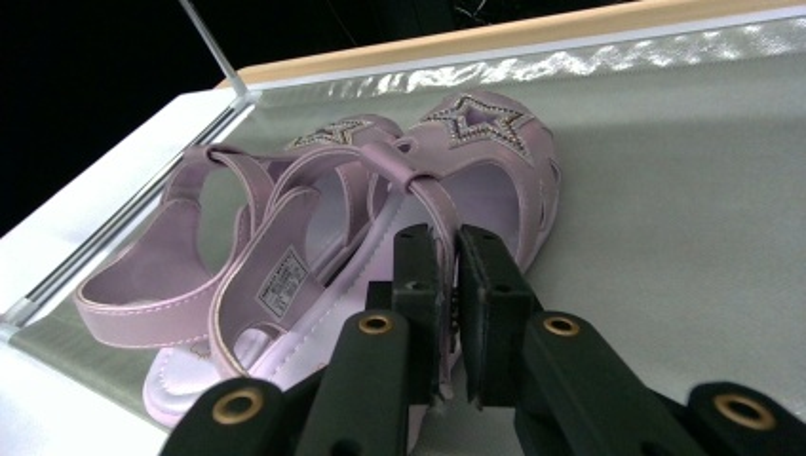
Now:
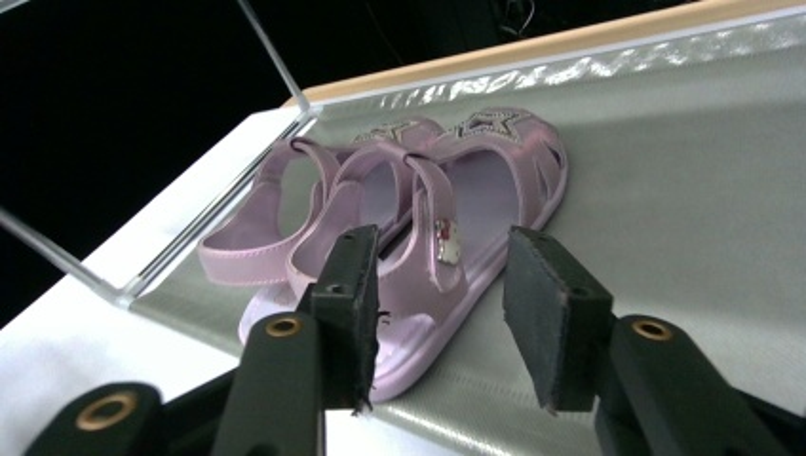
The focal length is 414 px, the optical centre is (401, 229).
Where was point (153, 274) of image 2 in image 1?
[45, 295]
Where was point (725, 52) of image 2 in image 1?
[712, 55]
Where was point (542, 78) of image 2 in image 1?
[512, 73]
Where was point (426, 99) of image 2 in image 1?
[381, 90]
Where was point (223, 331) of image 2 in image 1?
[128, 383]
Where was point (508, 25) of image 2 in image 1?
[463, 6]
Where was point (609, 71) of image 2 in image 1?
[586, 69]
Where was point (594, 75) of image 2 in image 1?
[569, 72]
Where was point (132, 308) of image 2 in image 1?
[13, 343]
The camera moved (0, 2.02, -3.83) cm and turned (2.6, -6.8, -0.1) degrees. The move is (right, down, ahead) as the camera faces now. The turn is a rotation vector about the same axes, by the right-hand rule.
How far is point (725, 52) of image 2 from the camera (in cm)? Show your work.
In image 1: (712, 55)
Lens distortion: small
Corrected for the turn = (712, 55) rotated by (-2.6, 6.8, 0.1) degrees = (790, 61)
Disparity in x = 790 - 725 = 65 px
Pixels from centre = 790 - 401 = 389 px
Depth = (focal length · move right - pixels from centre · move ahead) / disparity = (414 · 0 - 389 · (-3.83)) / 65 = (0 - (-1489.87)) / 65 = 1489.87 / 65 = 22.9 cm
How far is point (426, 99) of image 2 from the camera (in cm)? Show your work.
In image 1: (381, 90)
Lens distortion: small
Corrected for the turn = (381, 90) rotated by (-2.6, 6.8, 0.1) degrees = (430, 110)
Disparity in y = 110 - 99 = 11 px
Pixels from centre = 110 - 229 = -119 px
Depth = (focal length · move down - pixels from centre · move ahead) / disparity = (414 · 2.02 - (-119) · (-3.83)) / 11 = (836.28 - 455.77) / 11 = 380.51 / 11 = 34.6 cm
